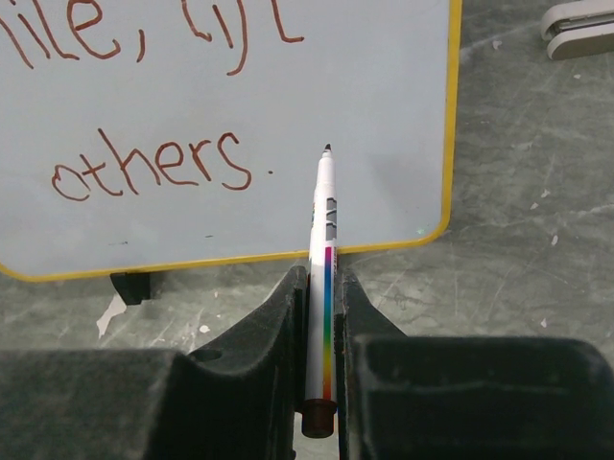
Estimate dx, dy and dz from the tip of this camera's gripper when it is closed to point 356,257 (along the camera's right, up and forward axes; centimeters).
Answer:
(3.3, -0.4, 18.7)

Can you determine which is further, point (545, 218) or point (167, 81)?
point (545, 218)

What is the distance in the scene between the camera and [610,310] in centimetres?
29.7

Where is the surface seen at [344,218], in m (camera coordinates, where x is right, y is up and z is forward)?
(0.027, 0.008, 0.294)

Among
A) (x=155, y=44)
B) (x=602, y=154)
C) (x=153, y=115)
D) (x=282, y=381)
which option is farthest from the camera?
(x=602, y=154)

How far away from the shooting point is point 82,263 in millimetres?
327

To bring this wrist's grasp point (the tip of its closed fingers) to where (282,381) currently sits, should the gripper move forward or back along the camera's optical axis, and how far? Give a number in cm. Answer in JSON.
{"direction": "back", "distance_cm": 6.7}

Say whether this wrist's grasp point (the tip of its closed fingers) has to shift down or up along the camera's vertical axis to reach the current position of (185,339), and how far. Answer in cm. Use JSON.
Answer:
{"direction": "down", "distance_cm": 7.1}

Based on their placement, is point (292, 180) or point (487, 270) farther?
point (487, 270)

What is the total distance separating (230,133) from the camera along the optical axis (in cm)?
25.9

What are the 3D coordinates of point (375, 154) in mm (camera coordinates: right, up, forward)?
(44, 48, 261)

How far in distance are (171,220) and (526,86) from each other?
1.043 ft

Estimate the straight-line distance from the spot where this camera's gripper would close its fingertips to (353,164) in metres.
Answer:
0.13

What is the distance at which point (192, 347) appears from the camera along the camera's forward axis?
1.124ft

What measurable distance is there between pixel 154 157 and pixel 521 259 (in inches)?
10.98

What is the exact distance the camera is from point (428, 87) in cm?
23.2

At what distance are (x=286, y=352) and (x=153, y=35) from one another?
0.20 meters

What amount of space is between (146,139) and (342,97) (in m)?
0.12

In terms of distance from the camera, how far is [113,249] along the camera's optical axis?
1.049ft

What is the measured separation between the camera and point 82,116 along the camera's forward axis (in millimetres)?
257

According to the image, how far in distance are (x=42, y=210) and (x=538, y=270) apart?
0.36 metres

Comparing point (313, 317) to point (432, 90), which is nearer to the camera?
point (313, 317)

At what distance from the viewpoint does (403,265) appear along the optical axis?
0.33 metres

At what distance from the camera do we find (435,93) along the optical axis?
0.767 ft

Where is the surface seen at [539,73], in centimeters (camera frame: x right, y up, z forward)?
(20.8, 14.0, 35.3)

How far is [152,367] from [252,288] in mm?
314

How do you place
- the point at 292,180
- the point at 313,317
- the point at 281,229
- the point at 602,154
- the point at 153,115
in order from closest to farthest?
the point at 313,317 → the point at 153,115 → the point at 292,180 → the point at 281,229 → the point at 602,154
